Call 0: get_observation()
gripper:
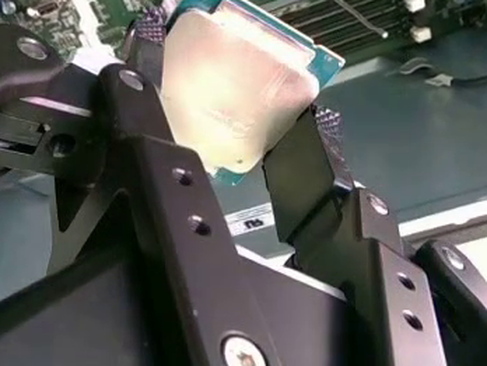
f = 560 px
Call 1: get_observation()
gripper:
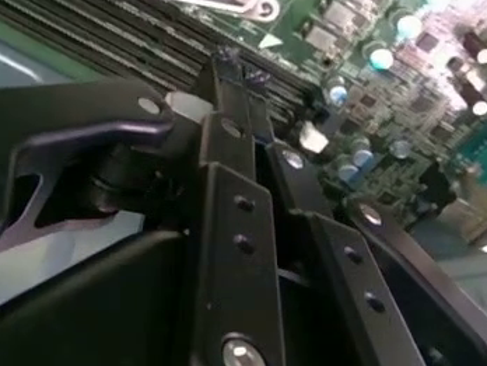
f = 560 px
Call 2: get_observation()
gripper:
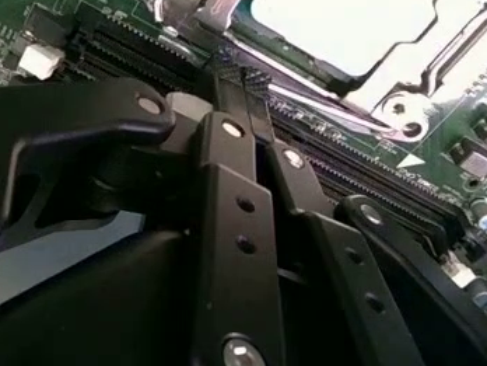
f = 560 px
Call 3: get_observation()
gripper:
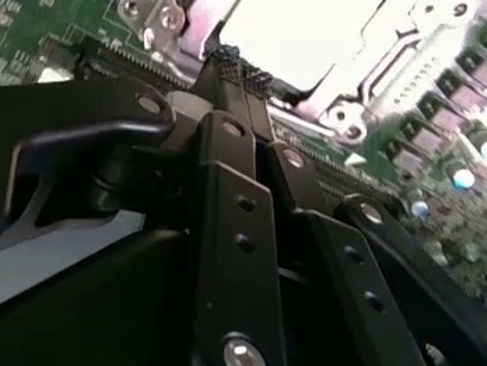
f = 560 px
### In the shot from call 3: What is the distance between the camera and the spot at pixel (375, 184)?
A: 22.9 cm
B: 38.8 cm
A

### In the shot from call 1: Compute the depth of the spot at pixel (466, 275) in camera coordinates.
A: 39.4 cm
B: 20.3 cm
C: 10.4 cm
B

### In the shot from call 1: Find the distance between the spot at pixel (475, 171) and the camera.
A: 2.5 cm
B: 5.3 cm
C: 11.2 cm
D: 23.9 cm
D

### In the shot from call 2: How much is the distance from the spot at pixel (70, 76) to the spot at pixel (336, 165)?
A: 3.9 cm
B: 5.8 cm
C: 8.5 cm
C

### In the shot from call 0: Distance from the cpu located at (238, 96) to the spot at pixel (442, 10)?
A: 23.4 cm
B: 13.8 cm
A

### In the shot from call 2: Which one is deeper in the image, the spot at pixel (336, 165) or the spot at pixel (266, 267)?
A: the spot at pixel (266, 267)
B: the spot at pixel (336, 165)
B

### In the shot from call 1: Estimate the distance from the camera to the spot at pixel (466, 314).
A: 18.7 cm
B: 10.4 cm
B

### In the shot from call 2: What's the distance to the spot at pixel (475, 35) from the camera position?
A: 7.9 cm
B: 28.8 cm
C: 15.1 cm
C

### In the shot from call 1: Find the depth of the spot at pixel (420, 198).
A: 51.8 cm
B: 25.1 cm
B

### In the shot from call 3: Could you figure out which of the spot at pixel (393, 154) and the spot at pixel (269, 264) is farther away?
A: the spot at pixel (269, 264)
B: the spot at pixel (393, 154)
B

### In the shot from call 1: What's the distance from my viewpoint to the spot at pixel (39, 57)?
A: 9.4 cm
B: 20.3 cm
B

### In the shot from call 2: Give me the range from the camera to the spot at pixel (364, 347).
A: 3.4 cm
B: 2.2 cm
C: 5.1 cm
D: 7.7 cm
D

